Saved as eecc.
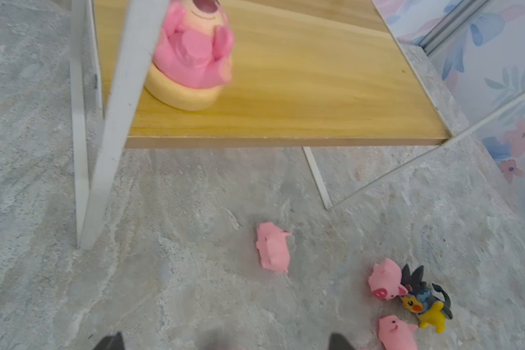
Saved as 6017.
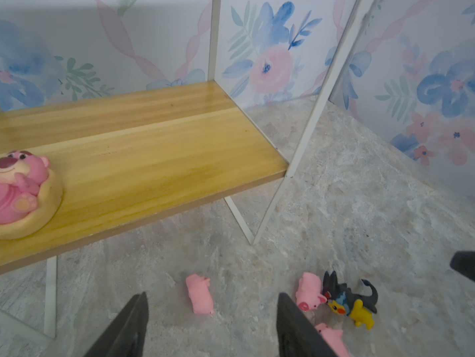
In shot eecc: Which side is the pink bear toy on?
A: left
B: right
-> B
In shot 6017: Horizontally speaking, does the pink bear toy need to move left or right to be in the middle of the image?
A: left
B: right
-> A
